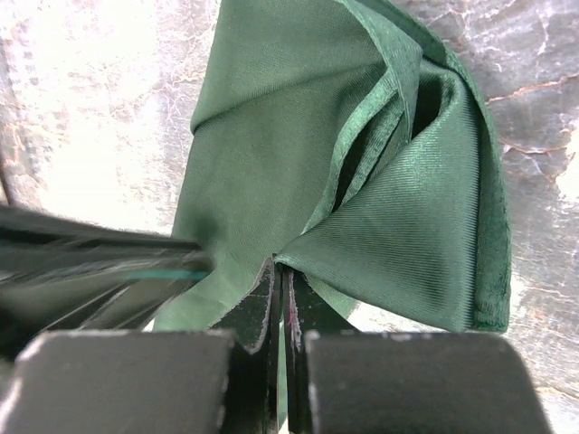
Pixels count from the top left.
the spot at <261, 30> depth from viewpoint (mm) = 135
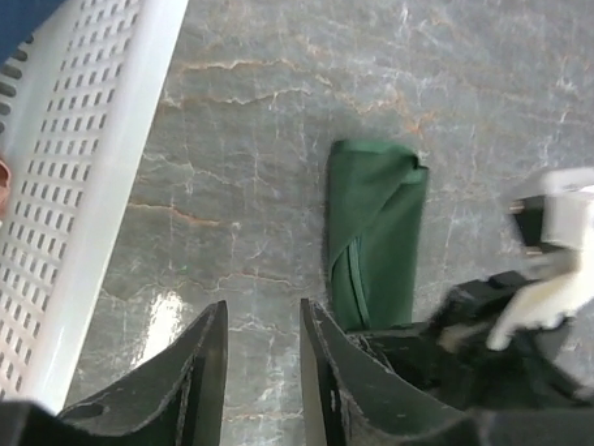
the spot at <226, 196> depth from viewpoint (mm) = 316
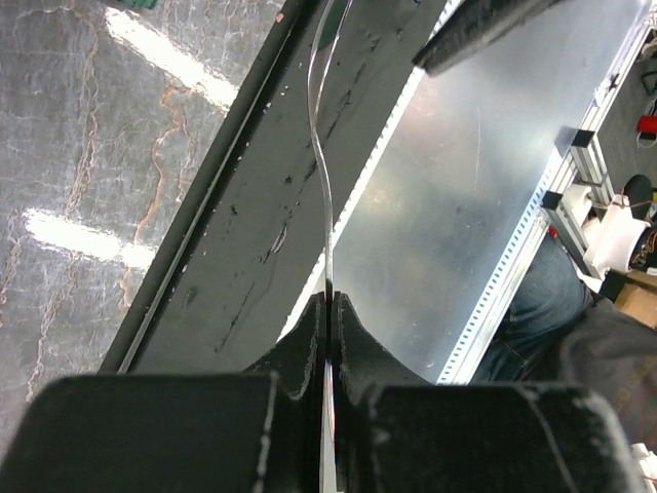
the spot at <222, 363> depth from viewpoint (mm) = 341
